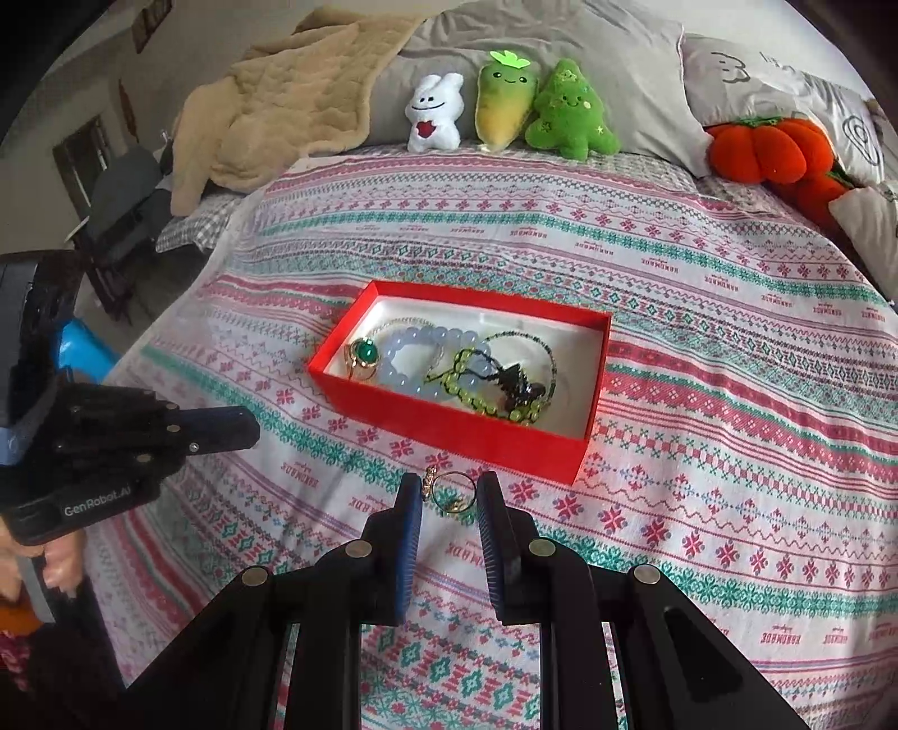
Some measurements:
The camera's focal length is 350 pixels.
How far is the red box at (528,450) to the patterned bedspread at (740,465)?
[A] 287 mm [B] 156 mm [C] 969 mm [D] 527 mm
[B]
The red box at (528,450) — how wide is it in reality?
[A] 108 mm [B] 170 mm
[A]
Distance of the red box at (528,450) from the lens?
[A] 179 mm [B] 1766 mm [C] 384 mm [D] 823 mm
[A]
